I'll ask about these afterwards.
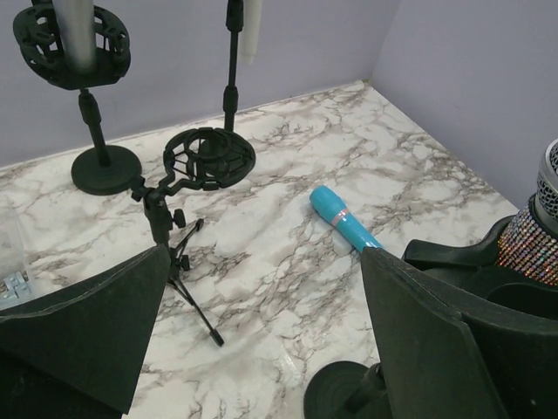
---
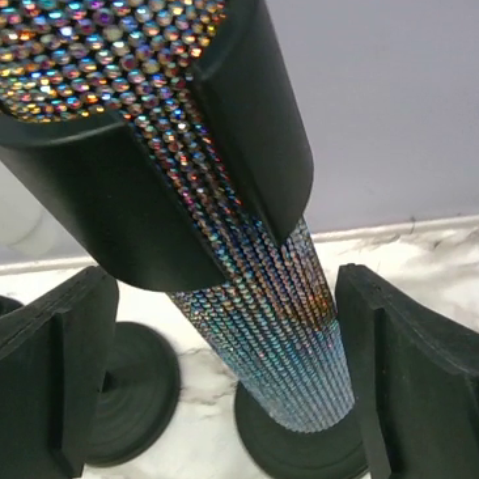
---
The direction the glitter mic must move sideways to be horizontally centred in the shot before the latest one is left.
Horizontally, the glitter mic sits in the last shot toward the left.
